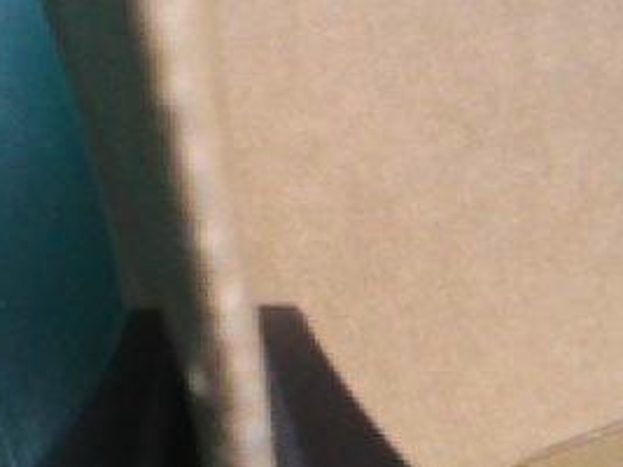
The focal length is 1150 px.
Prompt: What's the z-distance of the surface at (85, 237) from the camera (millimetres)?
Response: 257 millimetres

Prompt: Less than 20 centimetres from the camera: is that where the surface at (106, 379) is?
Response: yes

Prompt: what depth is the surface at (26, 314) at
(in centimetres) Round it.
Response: 25 centimetres

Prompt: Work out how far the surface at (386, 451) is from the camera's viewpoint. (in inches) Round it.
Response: 4 inches

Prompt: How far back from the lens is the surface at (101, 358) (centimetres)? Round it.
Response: 26 centimetres

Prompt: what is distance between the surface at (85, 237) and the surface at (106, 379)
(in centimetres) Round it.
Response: 16 centimetres

